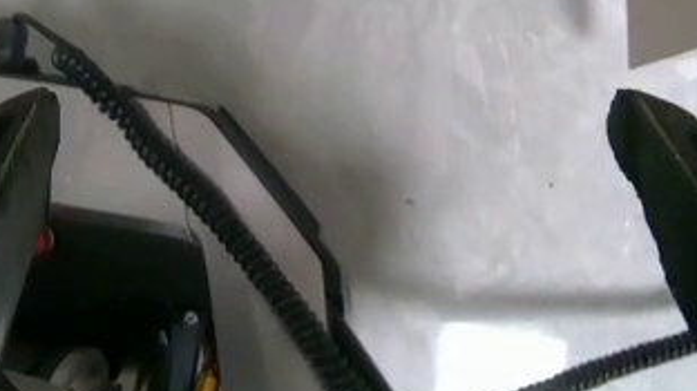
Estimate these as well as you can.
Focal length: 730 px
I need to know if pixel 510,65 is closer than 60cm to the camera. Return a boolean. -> False
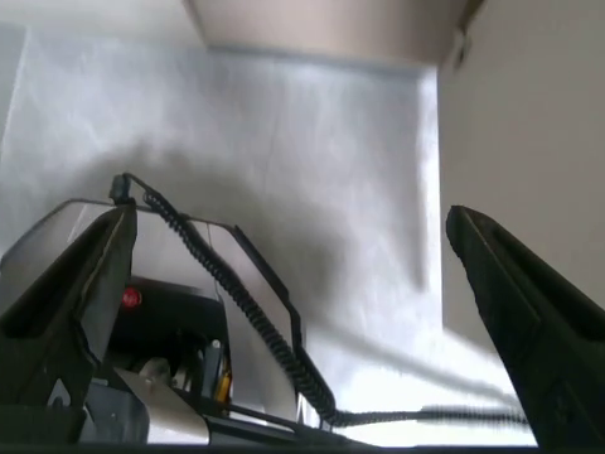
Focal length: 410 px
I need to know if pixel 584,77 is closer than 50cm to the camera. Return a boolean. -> True
